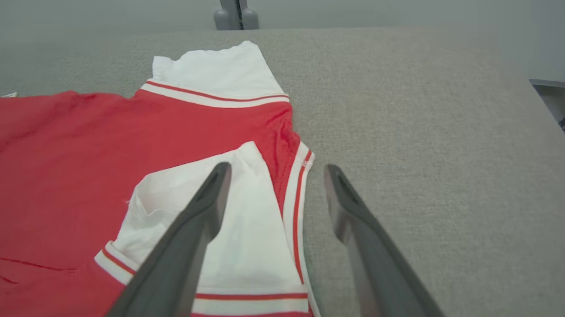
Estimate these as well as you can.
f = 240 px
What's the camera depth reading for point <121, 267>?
approx. 0.170m

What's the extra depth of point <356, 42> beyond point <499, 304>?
approx. 0.144m

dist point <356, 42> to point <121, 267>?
approx. 0.348m

